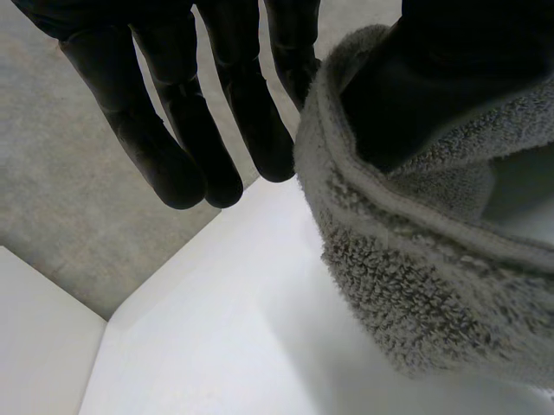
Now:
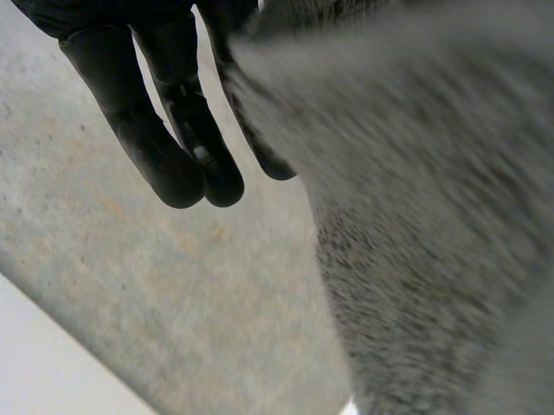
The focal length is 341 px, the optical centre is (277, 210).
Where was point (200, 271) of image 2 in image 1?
[34, 89]
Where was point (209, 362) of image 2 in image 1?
[46, 189]
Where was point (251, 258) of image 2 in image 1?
hidden
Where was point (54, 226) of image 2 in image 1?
out of view
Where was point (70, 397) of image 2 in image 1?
out of view
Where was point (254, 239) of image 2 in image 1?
hidden
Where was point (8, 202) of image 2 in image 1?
out of view
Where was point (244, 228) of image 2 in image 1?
hidden
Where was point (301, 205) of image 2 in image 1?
hidden
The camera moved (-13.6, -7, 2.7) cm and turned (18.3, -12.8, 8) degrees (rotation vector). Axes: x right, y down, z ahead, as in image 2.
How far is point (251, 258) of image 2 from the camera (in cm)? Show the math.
Same point in image 1: hidden, so can't triangulate
Depth by eye: about 66.4 cm
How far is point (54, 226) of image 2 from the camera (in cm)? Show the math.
Same point in image 1: out of view, so can't triangulate
Depth by eye: about 63.9 cm
